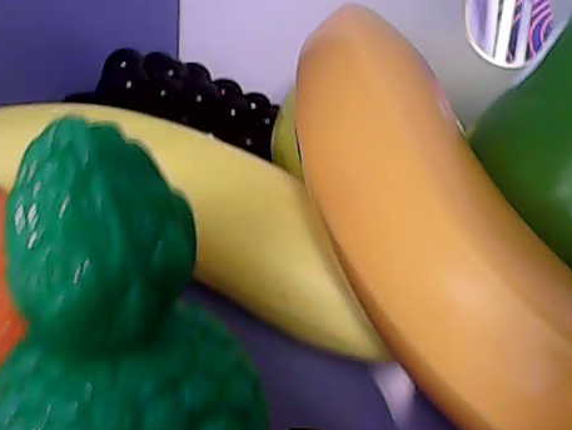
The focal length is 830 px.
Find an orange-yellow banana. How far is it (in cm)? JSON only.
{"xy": [423, 251], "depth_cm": 14.5}
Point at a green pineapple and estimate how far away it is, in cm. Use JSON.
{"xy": [129, 415], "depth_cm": 10.5}
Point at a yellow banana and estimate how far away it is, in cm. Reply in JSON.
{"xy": [248, 240], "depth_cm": 18.0}
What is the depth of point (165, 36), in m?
0.281
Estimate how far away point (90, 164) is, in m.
0.099
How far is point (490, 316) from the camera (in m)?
0.136
